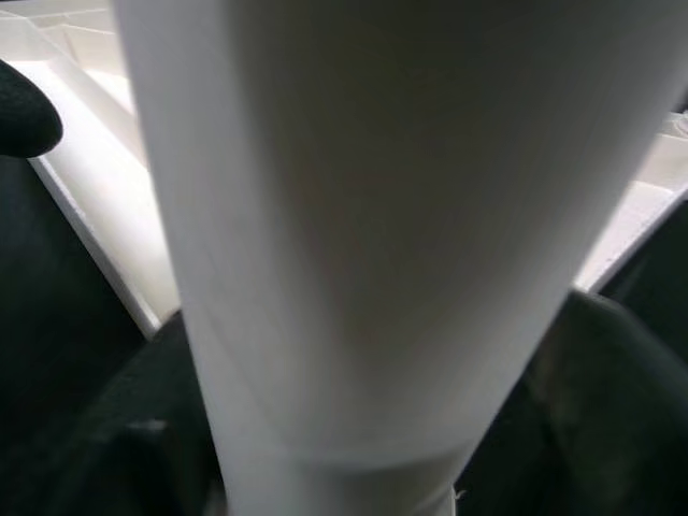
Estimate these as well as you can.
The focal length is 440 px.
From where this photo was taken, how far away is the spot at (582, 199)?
It's 2.6 in away.
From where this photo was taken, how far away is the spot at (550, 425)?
It's 2.7 in away.
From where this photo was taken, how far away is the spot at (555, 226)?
It's 2.4 in away.
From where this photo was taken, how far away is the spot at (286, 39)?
It's 1.8 in away.
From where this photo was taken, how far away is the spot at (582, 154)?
It's 2.3 in away.
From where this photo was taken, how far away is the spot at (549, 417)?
It's 2.7 in away.
